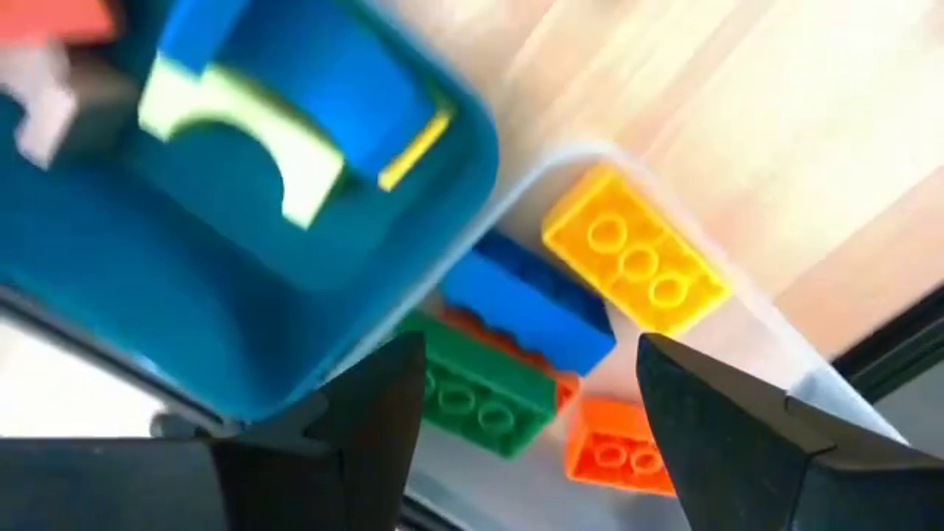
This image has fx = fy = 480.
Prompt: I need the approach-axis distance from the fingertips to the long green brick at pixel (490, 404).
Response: 0.046 m in the pointing direction.

